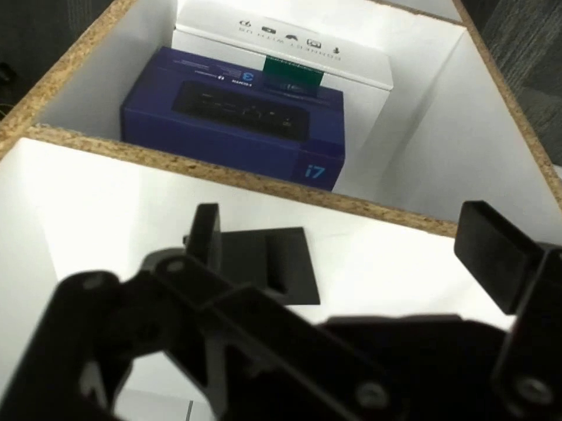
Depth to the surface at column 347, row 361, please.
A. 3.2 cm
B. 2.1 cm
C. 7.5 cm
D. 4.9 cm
C. 7.5 cm

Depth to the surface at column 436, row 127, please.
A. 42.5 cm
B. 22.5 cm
A. 42.5 cm

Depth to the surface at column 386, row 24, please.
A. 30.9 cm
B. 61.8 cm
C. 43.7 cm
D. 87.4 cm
C. 43.7 cm

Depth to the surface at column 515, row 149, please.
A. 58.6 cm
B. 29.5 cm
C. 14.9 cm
B. 29.5 cm

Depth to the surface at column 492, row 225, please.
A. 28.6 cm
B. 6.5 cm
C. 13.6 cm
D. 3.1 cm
C. 13.6 cm

